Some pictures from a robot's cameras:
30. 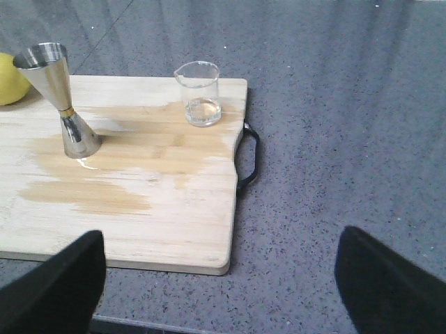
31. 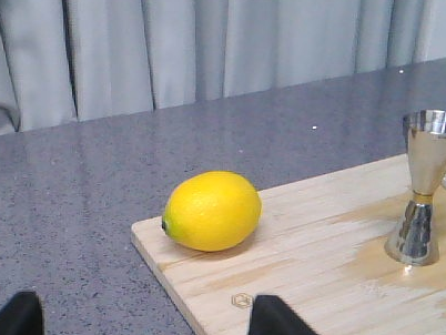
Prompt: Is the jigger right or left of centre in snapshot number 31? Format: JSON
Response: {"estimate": "right"}

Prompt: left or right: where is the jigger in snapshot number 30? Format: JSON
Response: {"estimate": "left"}

